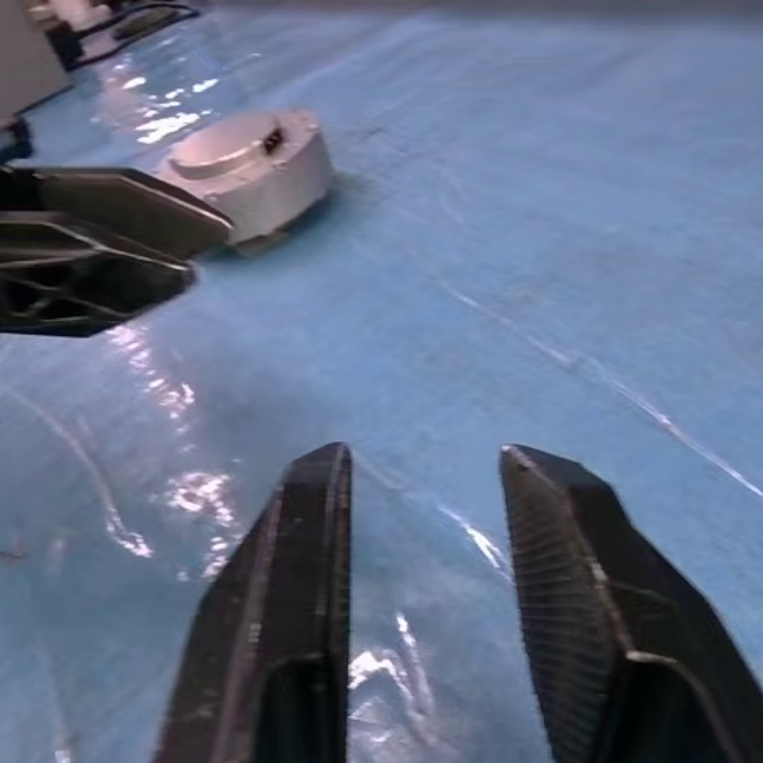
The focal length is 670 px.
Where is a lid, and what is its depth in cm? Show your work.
Position in the image: (220, 144)
Edges: (173, 166), (279, 123)
Span in pixels = √((279 − 173)² + (166 − 123)²) = 114 px
Real span ≈ 5.5 cm
Distance = focal length × real span ÷ span in pixels = 670 × 5.5 ÷ 114 = 32.3 cm
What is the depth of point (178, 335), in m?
0.289
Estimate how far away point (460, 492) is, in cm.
17.9
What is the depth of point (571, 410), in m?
0.188
